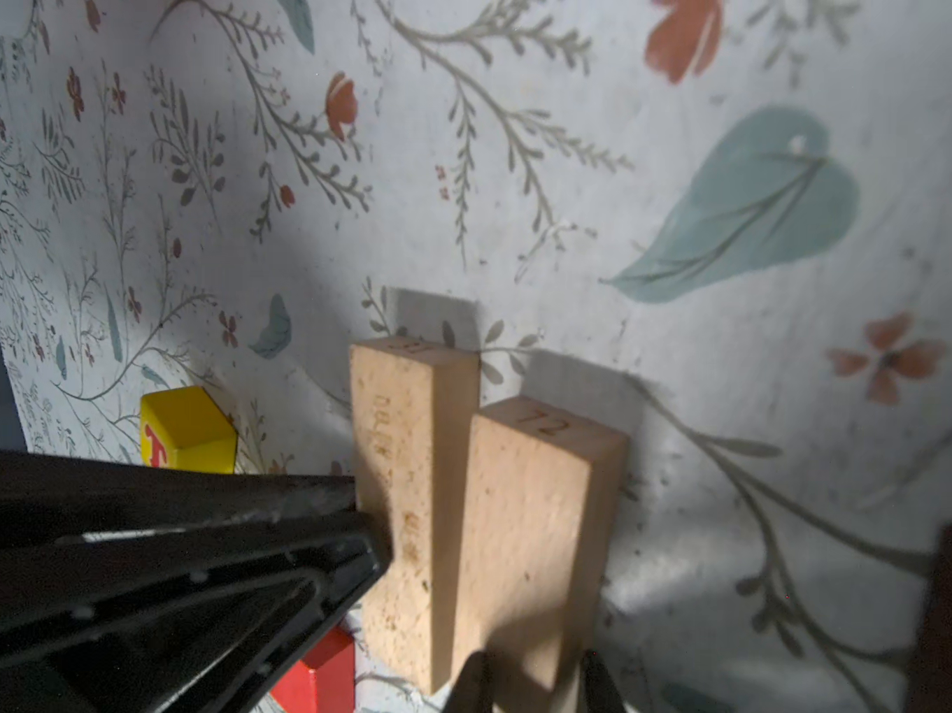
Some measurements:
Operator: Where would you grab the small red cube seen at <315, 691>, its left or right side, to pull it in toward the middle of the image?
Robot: right
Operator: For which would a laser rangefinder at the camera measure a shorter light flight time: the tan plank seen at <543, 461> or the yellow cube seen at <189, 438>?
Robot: the tan plank
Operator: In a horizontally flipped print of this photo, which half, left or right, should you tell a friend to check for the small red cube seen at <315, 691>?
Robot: right
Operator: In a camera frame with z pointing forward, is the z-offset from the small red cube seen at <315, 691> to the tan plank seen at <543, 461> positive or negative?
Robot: negative
